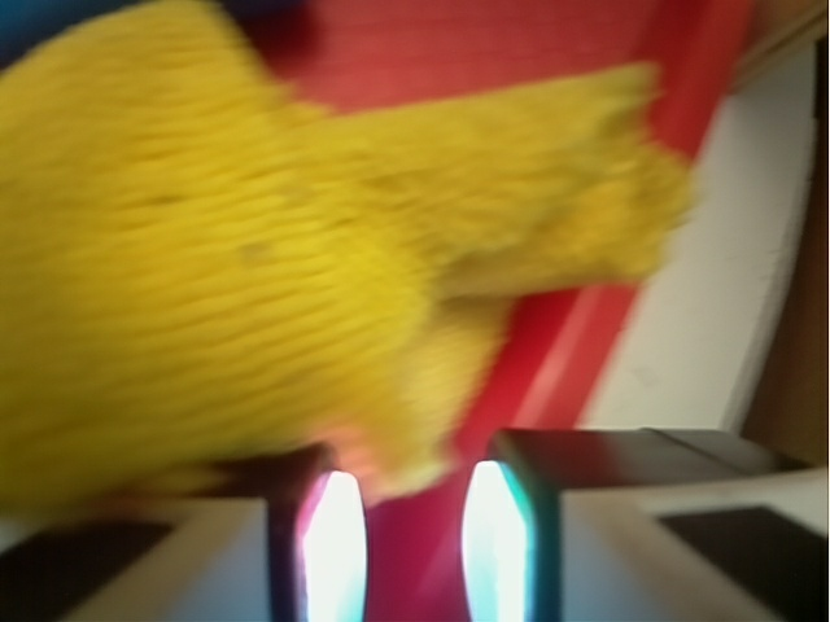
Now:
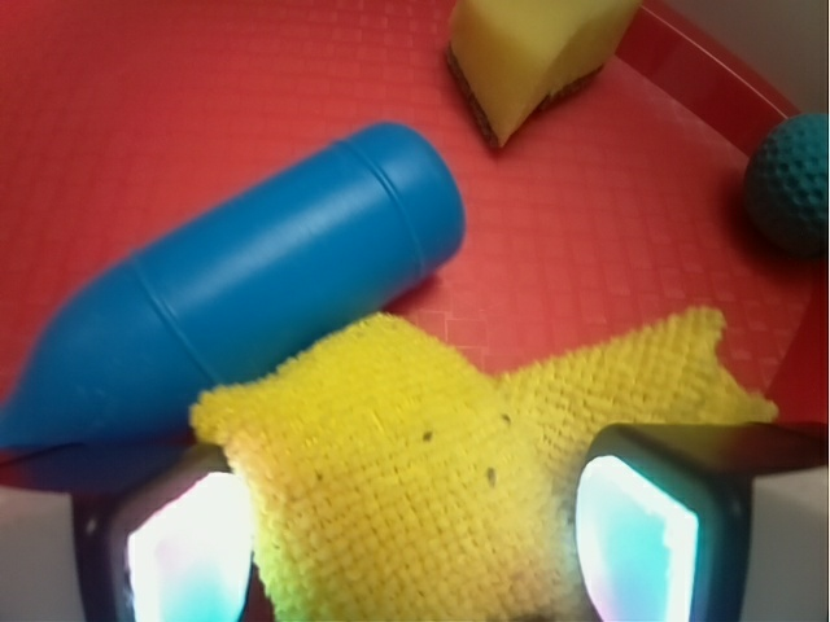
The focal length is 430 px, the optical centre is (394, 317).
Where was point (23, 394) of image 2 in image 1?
out of view
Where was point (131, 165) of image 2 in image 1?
out of view
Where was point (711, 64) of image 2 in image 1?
out of view
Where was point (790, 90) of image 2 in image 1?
out of view
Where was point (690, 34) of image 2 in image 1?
out of view
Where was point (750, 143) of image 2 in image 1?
out of view
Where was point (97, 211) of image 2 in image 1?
out of view
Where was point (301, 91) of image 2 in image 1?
out of view
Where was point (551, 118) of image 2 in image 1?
out of view
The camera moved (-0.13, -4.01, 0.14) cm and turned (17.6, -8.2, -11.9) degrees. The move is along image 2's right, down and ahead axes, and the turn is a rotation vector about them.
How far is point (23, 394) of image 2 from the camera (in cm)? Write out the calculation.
Match in image 1: out of view, so can't triangulate
Depth: about 6.3 cm
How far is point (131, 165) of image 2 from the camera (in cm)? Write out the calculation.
Match in image 1: out of view, so can't triangulate
Depth: about 10.9 cm
